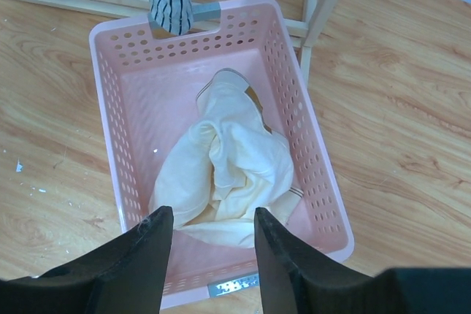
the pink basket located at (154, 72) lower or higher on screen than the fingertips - Higher
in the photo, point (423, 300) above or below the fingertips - Below
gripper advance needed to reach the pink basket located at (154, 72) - 28.4 cm
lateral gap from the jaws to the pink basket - Left: 8.8 cm
